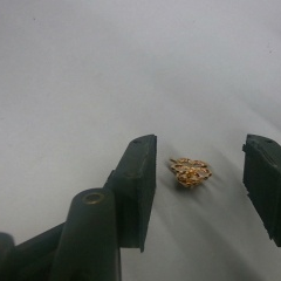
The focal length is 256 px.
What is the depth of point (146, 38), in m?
0.15
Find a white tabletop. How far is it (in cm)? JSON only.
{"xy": [48, 88], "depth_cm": 13.5}
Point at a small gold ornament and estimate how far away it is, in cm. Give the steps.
Location: (191, 171)
Edge pixels: (190, 159), (190, 187)
Apparent size = 187 - 159 = 28 px
True size ≈ 1.3 cm
Depth = focal length · true size / apparent size = 256 · 1.3 / 28 = 11.9 cm
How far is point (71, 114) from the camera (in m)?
0.13
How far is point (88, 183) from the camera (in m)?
0.12
